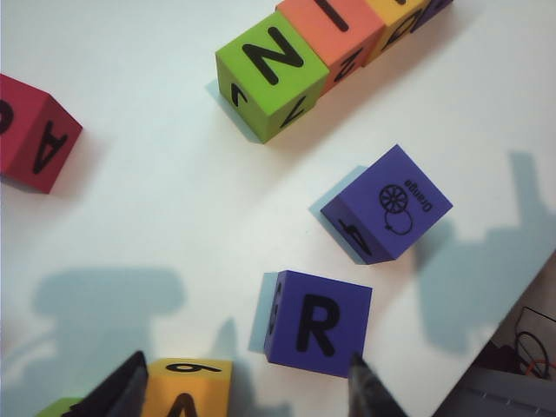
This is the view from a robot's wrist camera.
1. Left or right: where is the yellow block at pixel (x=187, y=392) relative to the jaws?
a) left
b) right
a) left
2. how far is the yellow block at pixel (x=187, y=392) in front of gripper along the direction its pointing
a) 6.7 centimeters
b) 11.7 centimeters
a) 6.7 centimeters
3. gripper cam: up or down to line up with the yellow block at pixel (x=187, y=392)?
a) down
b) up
a) down
